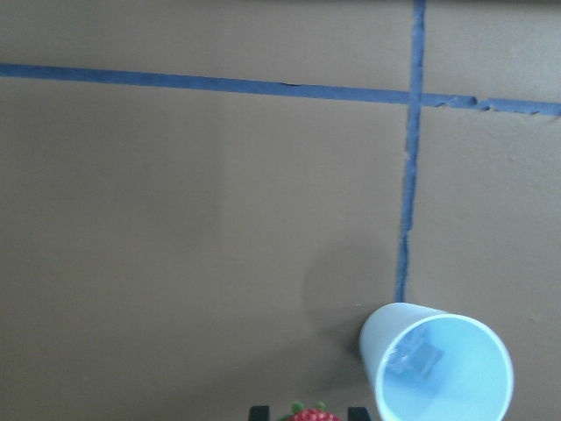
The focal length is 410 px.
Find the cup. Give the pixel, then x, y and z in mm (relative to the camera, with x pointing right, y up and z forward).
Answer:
(442, 364), at (112, -106, 284)

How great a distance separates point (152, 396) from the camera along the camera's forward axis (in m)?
0.300

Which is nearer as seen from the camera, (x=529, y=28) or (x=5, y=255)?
(x=5, y=255)

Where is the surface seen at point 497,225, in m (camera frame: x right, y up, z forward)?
(0.167, -0.010, 0.315)

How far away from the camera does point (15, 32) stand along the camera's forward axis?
300mm

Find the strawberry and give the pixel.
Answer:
[308, 414]

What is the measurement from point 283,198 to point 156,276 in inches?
4.36

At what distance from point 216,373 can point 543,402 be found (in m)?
0.254

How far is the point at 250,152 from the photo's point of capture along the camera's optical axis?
0.307 meters

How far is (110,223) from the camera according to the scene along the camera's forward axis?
30.1 cm

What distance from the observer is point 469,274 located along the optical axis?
31.3 centimetres

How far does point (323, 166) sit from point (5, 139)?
0.235 metres

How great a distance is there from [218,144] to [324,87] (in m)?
0.091

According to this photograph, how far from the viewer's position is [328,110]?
1.016 feet

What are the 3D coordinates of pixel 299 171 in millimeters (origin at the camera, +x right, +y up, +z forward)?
(14, 31, 308)

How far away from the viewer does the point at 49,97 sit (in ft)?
0.985

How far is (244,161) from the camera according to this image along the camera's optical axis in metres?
0.306
